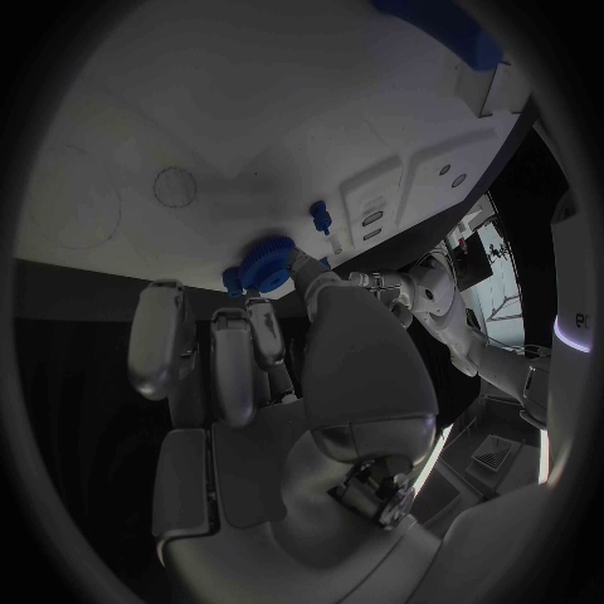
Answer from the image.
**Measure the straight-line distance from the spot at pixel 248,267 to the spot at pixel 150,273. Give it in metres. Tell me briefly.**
~0.090 meters

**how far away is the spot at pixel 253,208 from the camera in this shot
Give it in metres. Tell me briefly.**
It's roughly 0.110 meters from the lens.

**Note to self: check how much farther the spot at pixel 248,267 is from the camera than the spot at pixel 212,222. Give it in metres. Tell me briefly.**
Approximately 0.045 meters.

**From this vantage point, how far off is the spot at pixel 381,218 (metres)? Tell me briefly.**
Somewhere near 0.169 meters.

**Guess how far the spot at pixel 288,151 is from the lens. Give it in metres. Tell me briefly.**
Roughly 0.080 meters from the viewpoint.

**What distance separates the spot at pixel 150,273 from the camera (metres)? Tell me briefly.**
Roughly 0.114 meters from the viewpoint.

